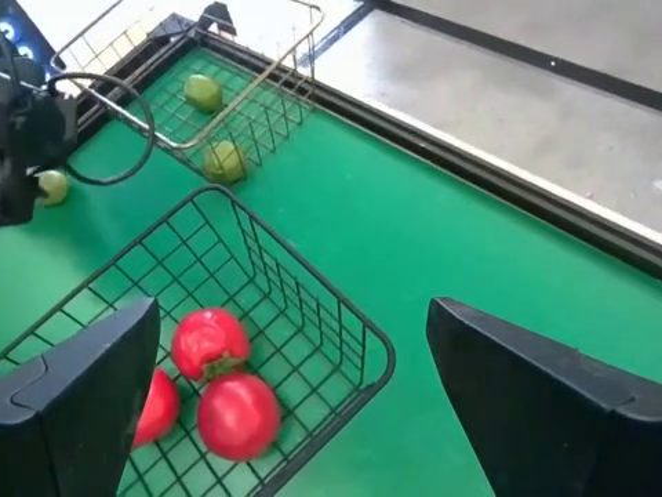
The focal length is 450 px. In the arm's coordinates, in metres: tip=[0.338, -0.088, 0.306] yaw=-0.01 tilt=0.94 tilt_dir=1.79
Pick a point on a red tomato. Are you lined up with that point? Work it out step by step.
Red tomato: pixel (239, 412)
Where the gripper would land if lowered straight down: (390, 463)
Offset right in the image ≈ -0.109 m
Offset up in the image ≈ 0.035 m
Image right, in the arm's axes = (cos(yaw), sin(yaw)) = (cos(-0.01), sin(-0.01)) = (1.000, -0.010)
Image up, in the arm's axes = (-sin(yaw), cos(yaw)) = (0.010, 1.000)
Move = offset right × image right + offset up × image up = -0.109 × (1.000, -0.010) + 0.035 × (0.010, 1.000) = (-0.109, 0.036) m
Target = tip + move = (0.338, -0.088) + (-0.109, 0.036) = (0.229, -0.052) m
Length of the move = √((-0.109)² + 0.036²) = 0.115 m
Lined up (within 0.02 m)? 0.115 ≥ 0.02, so no
